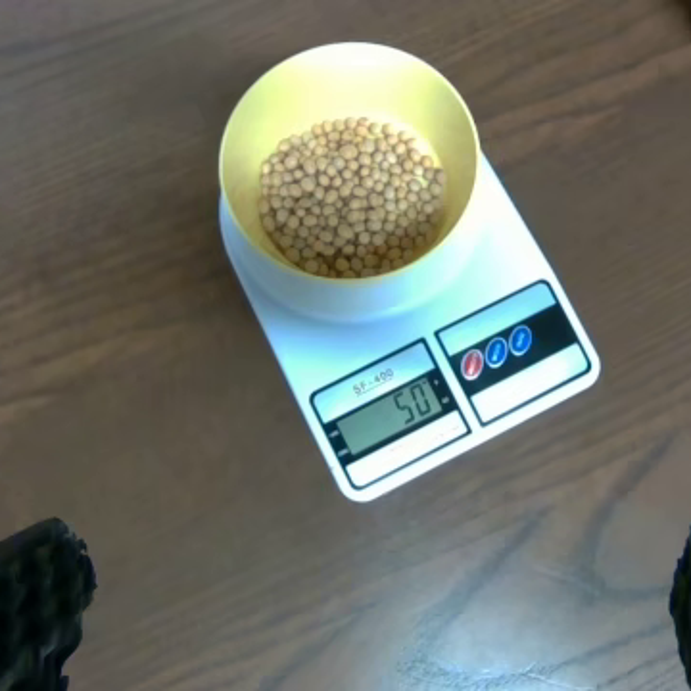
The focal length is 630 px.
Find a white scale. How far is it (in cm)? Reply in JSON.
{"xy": [413, 382], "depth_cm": 32.4}
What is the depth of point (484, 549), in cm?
32.3
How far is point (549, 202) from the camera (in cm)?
36.7
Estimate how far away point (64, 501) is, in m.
0.330
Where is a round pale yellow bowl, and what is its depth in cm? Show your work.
Position in the image: (346, 79)
Endpoints: (350, 45), (350, 319)
Span in pixels = 319 - 45 = 274 px
Physical span ≈ 13.0 cm
Depth = focal length * physical span / span in pixels = 630 * 13.0 / 274 = 29.9 cm
